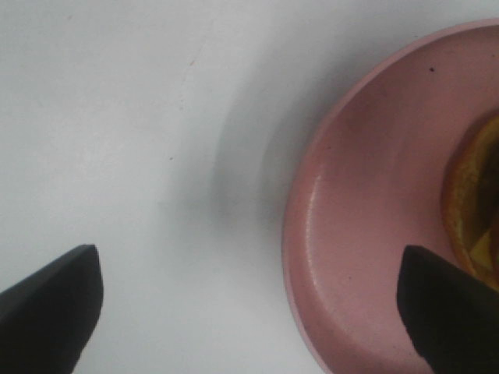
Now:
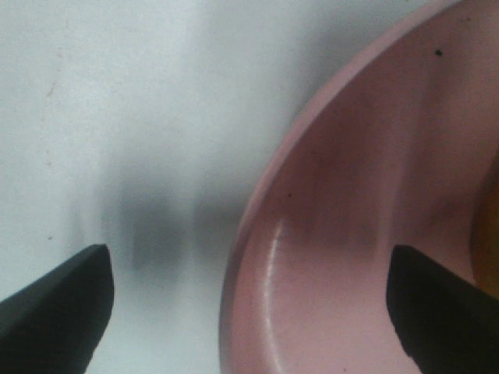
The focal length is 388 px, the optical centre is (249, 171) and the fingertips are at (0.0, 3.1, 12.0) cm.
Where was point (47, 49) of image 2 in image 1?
[197, 36]
